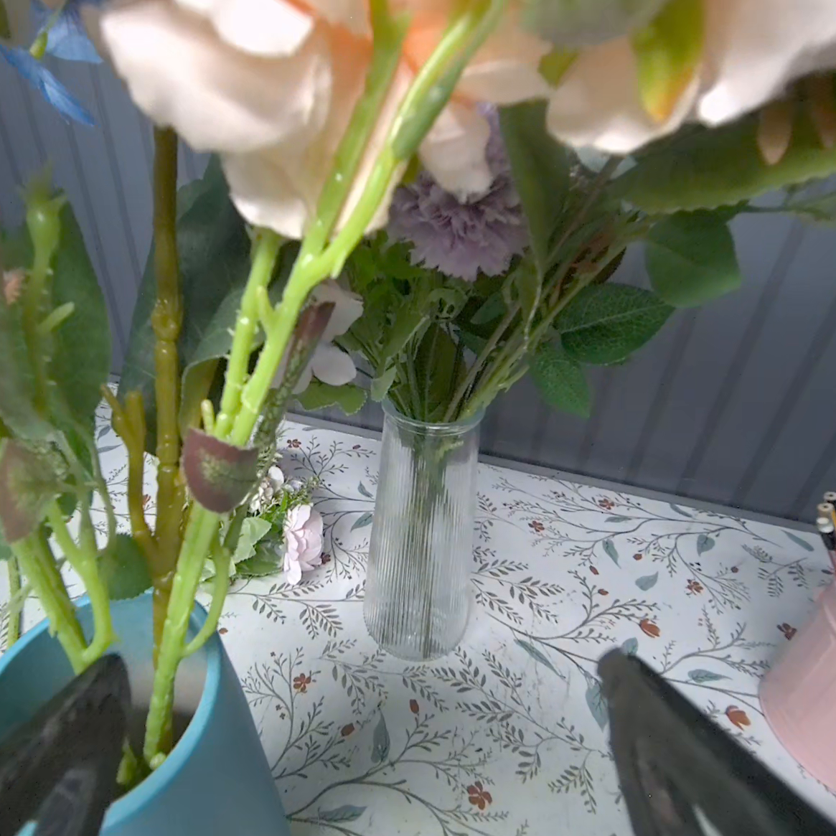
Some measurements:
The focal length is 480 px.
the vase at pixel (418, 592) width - 7 centimetres
